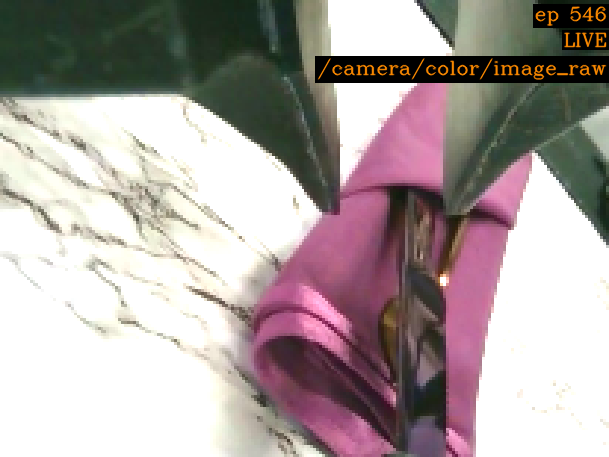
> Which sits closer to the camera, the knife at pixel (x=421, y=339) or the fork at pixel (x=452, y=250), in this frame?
knife
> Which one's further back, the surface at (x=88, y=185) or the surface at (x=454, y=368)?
surface at (x=454, y=368)
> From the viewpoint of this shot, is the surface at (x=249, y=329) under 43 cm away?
yep
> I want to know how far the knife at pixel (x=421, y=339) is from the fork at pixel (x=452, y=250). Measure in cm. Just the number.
10.1
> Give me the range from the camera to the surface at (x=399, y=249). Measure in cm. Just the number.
21.4
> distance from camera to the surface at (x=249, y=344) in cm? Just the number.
17.8
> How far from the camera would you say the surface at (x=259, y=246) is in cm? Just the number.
20.2
